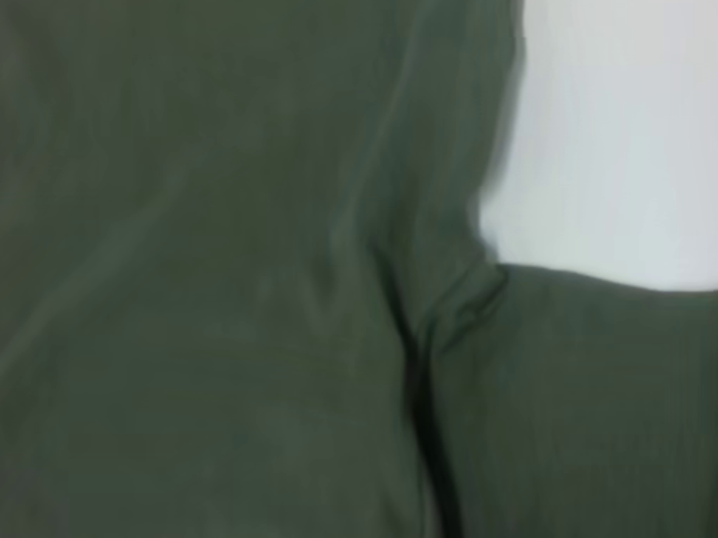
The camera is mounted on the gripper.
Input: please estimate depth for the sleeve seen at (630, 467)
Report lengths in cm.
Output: I'd say 21.2 cm.
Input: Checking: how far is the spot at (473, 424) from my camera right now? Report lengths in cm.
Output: Close to 22.7 cm.
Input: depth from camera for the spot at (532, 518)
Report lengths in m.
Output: Close to 0.215 m.
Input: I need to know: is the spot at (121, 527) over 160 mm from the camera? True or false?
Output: true
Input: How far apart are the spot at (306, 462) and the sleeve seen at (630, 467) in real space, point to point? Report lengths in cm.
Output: I'd say 8.1 cm.
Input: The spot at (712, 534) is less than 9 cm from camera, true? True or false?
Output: false
